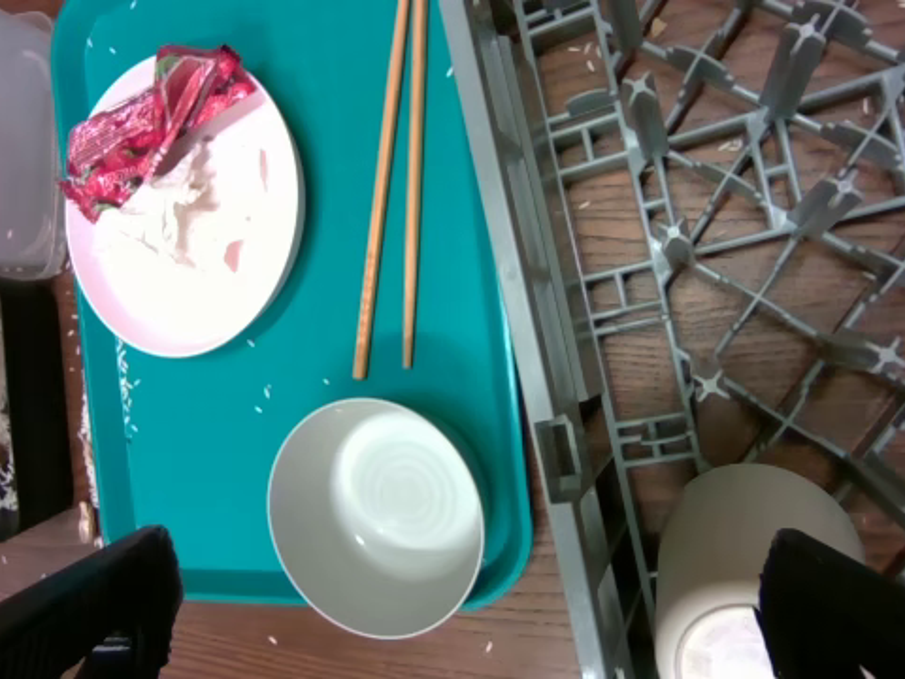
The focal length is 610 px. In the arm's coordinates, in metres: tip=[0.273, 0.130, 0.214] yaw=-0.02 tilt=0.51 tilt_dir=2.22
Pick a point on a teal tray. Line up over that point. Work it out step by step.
Teal tray: at (185, 455)
Spot straight below the gripper: (614, 396)
Gap right in the image ≈ -0.276 m
Gap up in the image ≈ -0.055 m
Image right, in the arm's axes = (cos(yaw), sin(yaw)) = (cos(-0.02), sin(-0.02)) = (1.000, -0.020)
Image up, in the arm's axes = (-sin(yaw), cos(yaw)) = (0.020, 1.000)
Move = gap right × image right + gap up × image up = -0.276 × (1.000, -0.020) + (-0.055) × (0.020, 1.000) = (-0.277, -0.049) m
Goal = tip + move = (0.273, 0.130) + (-0.277, -0.049) = (-0.004, 0.081) m
Distance to move = √((-0.277)² + (-0.049)²) = 0.281 m
Already lined up (within 0.02 m)? 0.281 ≥ 0.02, so no
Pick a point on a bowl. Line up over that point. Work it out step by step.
Bowl: at (374, 502)
Spot straight below the gripper: (614, 396)
Gap right in the image ≈ -0.133 m
Gap up in the image ≈ -0.068 m
Image right, in the arm's axes = (cos(yaw), sin(yaw)) = (cos(-0.02), sin(-0.02)) = (1.000, -0.020)
Image up, in the arm's axes = (-sin(yaw), cos(yaw)) = (0.020, 1.000)
Move = gap right × image right + gap up × image up = -0.133 × (1.000, -0.020) + (-0.068) × (0.020, 1.000) = (-0.134, -0.065) m
Goal = tip + move = (0.273, 0.130) + (-0.134, -0.065) = (0.139, 0.065) m
Distance to move = √((-0.134)² + (-0.065)²) = 0.149 m
Already lined up (within 0.02 m)? 0.149 ≥ 0.02, so no
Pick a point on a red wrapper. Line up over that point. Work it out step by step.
Red wrapper: at (119, 144)
Spot straight below the gripper: (614, 396)
Gap right in the image ≈ -0.289 m
Gap up in the image ≈ 0.139 m
Image right, in the arm's axes = (cos(yaw), sin(yaw)) = (cos(-0.02), sin(-0.02)) = (1.000, -0.020)
Image up, in the arm's axes = (-sin(yaw), cos(yaw)) = (0.020, 1.000)
Move = gap right × image right + gap up × image up = -0.289 × (1.000, -0.020) + 0.139 × (0.020, 1.000) = (-0.286, 0.145) m
Goal = tip + move = (0.273, 0.130) + (-0.286, 0.145) = (-0.013, 0.275) m
Distance to move = √((-0.286)² + 0.145²) = 0.321 m
Already lined up (within 0.02 m)? 0.321 ≥ 0.02, so no
